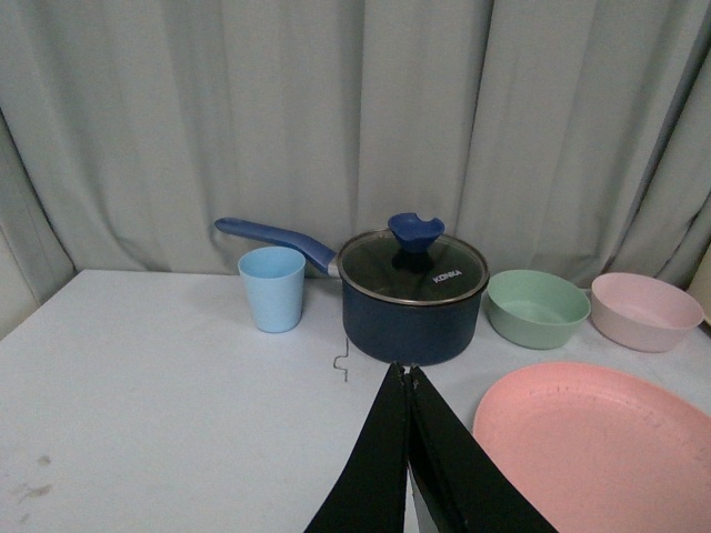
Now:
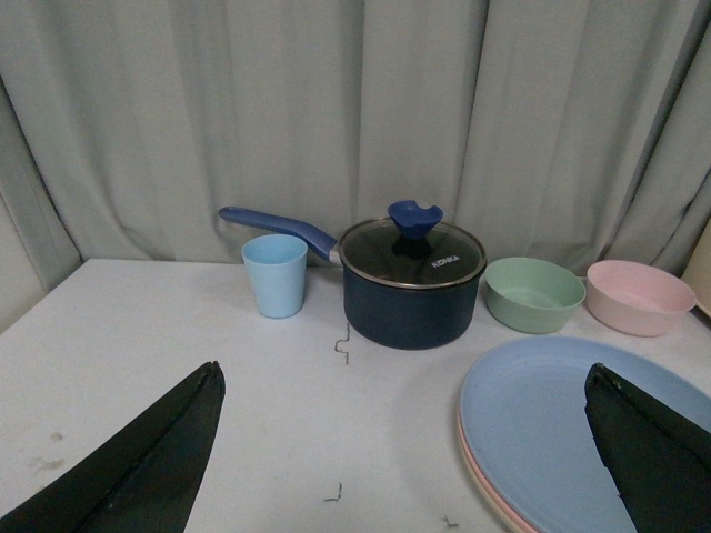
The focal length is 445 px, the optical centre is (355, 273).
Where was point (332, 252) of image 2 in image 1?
[331, 265]
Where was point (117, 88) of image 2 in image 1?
[110, 97]
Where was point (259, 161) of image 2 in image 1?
[256, 172]
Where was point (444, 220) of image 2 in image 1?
[446, 232]
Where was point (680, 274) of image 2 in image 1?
[686, 287]
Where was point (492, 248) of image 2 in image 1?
[494, 259]
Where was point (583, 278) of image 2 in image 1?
[587, 290]
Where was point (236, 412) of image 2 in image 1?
[231, 433]
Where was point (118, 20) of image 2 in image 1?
[111, 28]
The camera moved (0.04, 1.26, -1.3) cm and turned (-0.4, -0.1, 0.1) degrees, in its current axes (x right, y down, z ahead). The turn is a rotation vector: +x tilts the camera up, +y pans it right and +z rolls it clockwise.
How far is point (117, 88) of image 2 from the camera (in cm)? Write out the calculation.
Same point in image 1: (110, 97)
Lens distortion: small
Without the rotation = (110, 97) rotated by (0.4, 0.1, -0.1) degrees = (110, 94)
Disparity in x = 110 - 117 = -7 px, too small to triangulate
Depth ≈ 50.3 cm
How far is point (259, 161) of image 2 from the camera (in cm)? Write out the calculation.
Same point in image 1: (256, 172)
Lens distortion: small
Without the rotation = (256, 172) rotated by (0.4, 0.1, -0.1) degrees = (256, 169)
Disparity in y = 169 - 161 = 8 px, too small to triangulate
Depth ≈ 53.7 cm
